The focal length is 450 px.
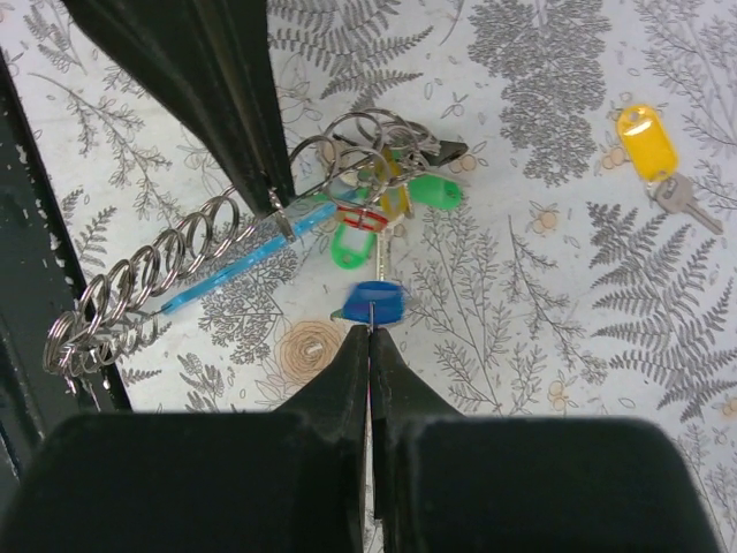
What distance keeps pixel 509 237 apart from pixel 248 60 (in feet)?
0.670

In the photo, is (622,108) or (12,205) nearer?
(12,205)

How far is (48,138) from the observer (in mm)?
244

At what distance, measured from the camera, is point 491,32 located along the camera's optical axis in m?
0.265

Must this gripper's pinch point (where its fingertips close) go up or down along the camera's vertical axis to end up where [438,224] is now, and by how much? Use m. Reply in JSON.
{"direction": "up", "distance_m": 0.053}

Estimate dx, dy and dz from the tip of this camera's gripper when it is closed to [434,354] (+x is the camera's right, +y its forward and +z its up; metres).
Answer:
(0.038, 0.122, -0.025)

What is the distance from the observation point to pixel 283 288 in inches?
10.27

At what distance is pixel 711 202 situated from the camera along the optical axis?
0.284 m

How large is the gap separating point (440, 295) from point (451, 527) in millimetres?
243

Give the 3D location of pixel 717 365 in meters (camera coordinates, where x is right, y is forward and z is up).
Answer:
(0.225, 0.290, -0.055)

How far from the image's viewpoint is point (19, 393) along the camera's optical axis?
0.812 ft

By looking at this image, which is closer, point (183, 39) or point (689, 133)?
point (183, 39)

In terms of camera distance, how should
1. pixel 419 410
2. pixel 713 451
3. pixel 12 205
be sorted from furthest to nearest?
pixel 713 451
pixel 12 205
pixel 419 410

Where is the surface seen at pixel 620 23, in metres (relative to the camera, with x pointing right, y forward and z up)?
(0.151, 0.272, 0.158)

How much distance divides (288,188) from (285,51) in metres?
0.166

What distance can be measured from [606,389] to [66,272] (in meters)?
0.329

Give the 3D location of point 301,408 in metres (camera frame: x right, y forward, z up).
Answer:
(-0.013, 0.081, -0.023)

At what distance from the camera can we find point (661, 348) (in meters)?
0.286

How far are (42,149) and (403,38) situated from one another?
211mm

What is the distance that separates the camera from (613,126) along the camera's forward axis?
0.902 ft

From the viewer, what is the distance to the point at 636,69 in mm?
275

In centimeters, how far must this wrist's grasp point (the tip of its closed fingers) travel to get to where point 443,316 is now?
12.9

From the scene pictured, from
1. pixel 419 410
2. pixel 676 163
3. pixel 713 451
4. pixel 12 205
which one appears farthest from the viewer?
pixel 713 451

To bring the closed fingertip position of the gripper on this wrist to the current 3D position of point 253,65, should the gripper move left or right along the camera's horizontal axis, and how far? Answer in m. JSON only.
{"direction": "left", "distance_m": 0.027}

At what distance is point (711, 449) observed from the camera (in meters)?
0.292

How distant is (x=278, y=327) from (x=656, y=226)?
0.242 metres
